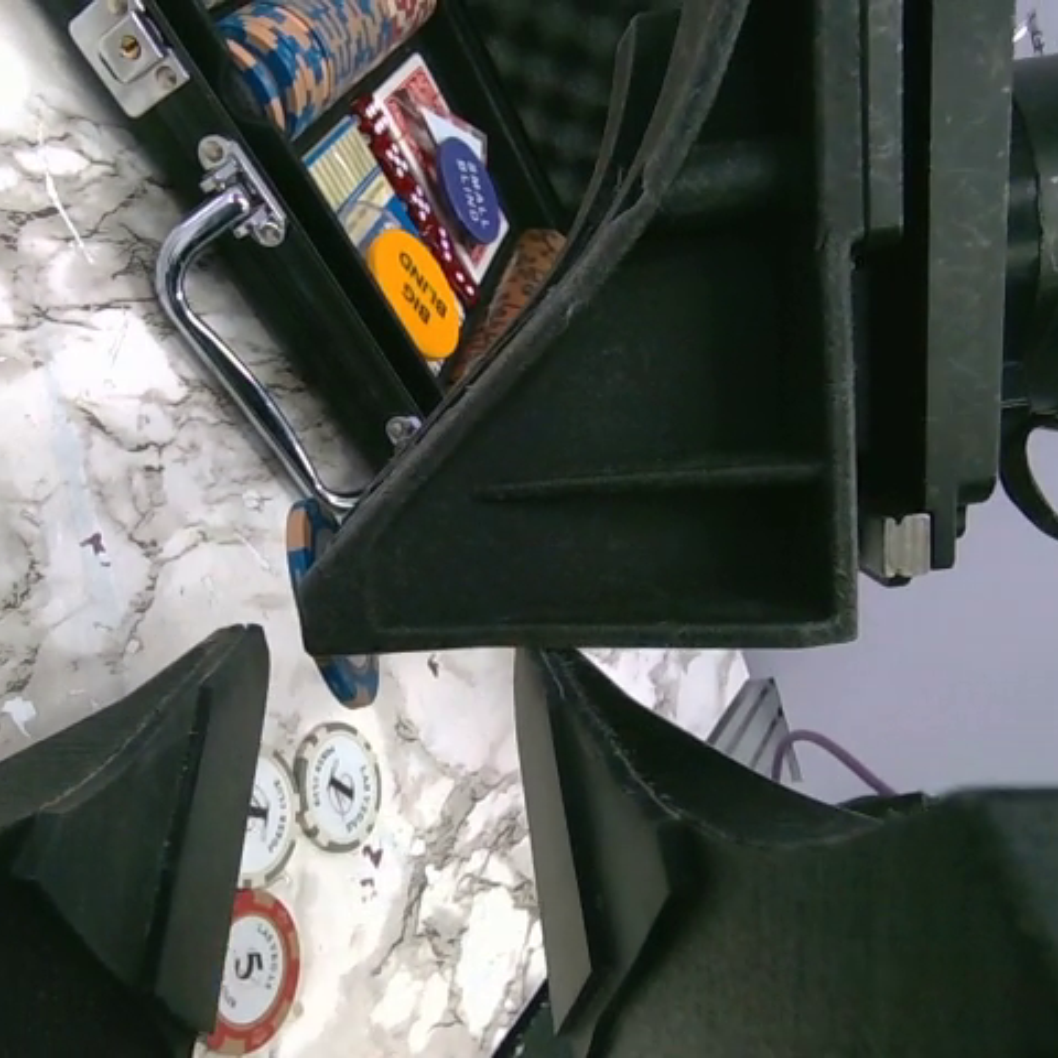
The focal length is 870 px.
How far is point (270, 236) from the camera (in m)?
0.263
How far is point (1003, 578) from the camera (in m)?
0.642
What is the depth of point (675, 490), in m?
0.121
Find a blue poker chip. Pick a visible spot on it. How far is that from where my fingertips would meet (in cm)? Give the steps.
Where the fingertips would meet: pixel (386, 649), depth ≈ 14.9 cm
Blue poker chip: pixel (470, 192), depth ≈ 37.8 cm
Forward = object depth − fingertip depth = 37.8 − 14.9 = 22.9 cm
Right of the fingertips ≈ 2.6 cm
Down from the fingertips ≈ -17.1 cm
Distance = √(forward² + right² + down²) = √(22.9² + 2.6² + (-17.1)²) = 28.7 cm
